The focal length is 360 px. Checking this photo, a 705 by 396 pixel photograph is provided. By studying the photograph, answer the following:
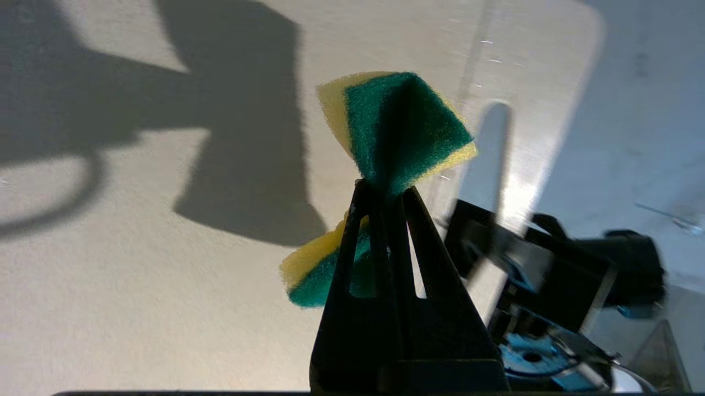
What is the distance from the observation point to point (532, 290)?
0.712 feet

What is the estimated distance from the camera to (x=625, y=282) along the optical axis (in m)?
0.25

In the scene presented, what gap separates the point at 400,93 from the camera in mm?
119

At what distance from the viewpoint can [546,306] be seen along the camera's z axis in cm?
21.6

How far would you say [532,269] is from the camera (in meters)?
0.21
